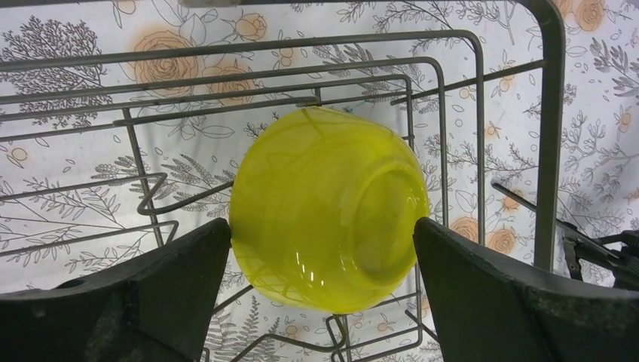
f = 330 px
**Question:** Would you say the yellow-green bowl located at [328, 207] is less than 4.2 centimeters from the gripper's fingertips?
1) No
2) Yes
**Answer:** 2)

